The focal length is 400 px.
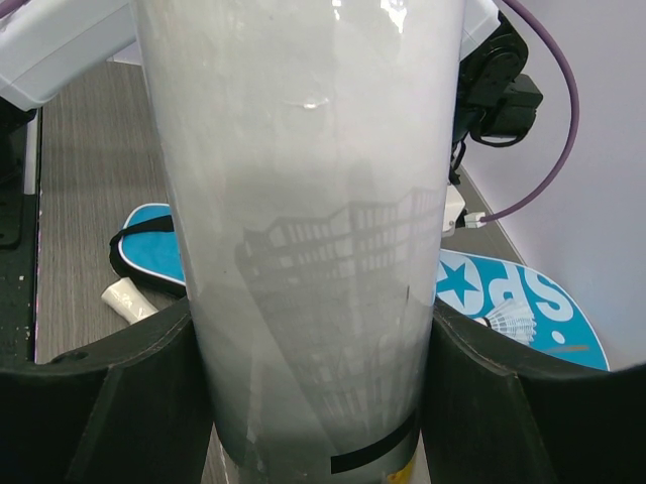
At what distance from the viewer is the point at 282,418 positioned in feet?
0.284

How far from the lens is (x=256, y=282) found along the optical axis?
0.240 ft

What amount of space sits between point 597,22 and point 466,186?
316 mm

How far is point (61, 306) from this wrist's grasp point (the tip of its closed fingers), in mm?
334

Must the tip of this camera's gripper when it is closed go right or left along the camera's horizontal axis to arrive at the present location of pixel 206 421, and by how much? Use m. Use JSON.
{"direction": "left", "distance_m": 0.032}

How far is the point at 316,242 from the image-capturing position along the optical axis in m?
0.070

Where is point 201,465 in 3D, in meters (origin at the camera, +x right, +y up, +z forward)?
(-0.035, -0.064, 0.111)

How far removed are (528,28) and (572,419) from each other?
0.818 m

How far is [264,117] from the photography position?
0.062m

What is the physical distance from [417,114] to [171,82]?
0.138ft

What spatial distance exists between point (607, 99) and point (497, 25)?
381mm

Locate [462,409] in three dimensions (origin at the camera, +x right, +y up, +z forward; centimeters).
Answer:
(3.0, -3.7, 8.5)

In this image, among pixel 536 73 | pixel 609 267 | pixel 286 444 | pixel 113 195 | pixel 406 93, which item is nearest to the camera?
pixel 406 93

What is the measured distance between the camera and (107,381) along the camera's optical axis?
2.46 inches

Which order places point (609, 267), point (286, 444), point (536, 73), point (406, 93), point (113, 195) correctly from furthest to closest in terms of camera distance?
point (536, 73) > point (609, 267) > point (113, 195) > point (286, 444) > point (406, 93)

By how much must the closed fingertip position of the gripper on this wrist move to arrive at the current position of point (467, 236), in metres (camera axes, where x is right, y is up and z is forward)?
(0.248, 0.027, 0.526)

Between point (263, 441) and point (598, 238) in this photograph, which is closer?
point (263, 441)

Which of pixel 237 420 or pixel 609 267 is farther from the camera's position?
pixel 609 267

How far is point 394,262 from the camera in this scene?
78 mm

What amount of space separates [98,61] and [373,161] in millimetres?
346

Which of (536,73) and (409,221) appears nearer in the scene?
(409,221)

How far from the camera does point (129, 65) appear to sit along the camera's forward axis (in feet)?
1.957

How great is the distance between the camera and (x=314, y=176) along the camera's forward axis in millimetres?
66

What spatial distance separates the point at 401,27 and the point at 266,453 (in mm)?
93

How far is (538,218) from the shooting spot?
0.695 metres

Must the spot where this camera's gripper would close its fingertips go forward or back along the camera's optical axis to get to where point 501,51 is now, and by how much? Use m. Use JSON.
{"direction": "forward", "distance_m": 0.206}

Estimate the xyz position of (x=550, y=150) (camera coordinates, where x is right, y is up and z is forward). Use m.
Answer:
(0.387, 0.156, 0.671)
